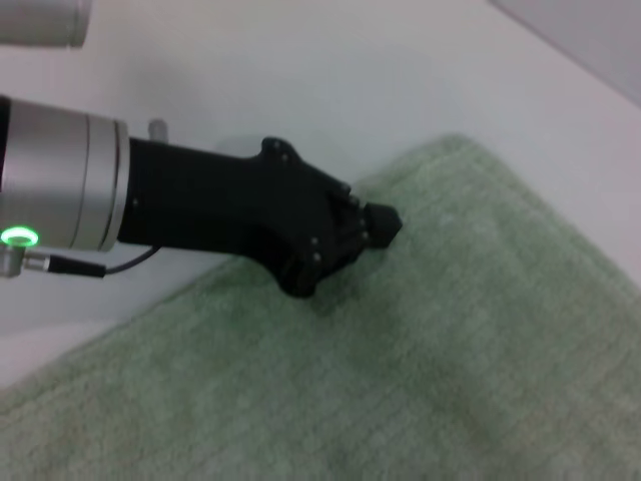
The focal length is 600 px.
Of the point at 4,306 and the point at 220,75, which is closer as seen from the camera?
the point at 4,306

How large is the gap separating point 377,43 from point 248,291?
20.5 cm

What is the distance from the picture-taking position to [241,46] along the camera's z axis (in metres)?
0.417

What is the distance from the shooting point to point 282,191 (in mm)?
283

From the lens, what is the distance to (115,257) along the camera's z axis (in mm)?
335

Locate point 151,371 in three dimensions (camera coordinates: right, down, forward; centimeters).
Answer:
(-8.4, 6.2, 29.2)

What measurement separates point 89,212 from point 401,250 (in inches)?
6.30

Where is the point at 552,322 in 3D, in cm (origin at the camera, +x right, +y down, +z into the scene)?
(11.1, 4.0, 30.2)

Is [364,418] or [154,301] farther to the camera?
[154,301]

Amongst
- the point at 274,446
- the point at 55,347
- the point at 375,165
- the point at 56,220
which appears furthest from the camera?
the point at 375,165

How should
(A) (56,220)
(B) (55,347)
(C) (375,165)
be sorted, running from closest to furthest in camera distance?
(A) (56,220)
(B) (55,347)
(C) (375,165)

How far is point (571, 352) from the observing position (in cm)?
29.4

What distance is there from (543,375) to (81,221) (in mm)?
215

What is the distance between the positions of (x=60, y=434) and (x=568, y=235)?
271 mm

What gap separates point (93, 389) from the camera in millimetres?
287

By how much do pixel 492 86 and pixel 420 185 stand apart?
96 mm

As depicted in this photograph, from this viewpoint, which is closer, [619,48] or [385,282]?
[385,282]

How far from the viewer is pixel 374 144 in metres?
0.371

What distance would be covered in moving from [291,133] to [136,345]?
6.21 inches

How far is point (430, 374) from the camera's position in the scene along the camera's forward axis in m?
0.289

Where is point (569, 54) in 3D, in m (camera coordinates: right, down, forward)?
(0.159, -0.123, 0.402)

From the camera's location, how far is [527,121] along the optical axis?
37.5 cm

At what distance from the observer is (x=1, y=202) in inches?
8.71
